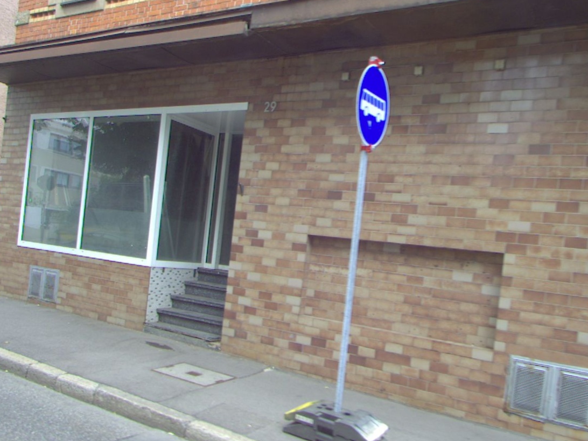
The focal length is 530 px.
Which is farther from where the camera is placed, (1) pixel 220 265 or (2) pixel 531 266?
(1) pixel 220 265

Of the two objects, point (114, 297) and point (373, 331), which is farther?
point (114, 297)

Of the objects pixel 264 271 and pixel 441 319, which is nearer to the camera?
pixel 441 319

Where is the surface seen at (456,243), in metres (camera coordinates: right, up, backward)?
(1.64, -0.23, -5.29)

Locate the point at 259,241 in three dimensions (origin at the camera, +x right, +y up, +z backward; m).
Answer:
(-0.43, -0.25, -6.55)

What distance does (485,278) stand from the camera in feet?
17.2

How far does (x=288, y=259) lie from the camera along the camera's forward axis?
6.30m

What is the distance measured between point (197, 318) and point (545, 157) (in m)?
4.66

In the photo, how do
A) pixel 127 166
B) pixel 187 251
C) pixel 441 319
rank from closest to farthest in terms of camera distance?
1. pixel 441 319
2. pixel 187 251
3. pixel 127 166

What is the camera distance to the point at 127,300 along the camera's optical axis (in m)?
7.70

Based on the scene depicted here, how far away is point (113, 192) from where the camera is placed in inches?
446

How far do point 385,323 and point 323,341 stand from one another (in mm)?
740

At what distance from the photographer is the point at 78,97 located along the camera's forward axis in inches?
344

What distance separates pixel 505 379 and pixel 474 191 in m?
1.77

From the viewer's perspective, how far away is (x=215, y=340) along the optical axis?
688 cm

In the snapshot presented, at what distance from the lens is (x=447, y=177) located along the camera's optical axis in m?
5.36

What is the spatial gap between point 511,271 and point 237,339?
334 cm

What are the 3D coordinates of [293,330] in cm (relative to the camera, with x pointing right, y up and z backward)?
(-1, -124, -616)

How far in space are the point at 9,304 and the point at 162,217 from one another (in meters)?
3.21

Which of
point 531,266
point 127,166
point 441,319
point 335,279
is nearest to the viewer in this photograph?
point 531,266

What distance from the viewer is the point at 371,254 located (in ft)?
19.3

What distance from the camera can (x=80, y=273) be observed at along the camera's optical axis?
8301 millimetres

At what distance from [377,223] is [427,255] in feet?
2.07
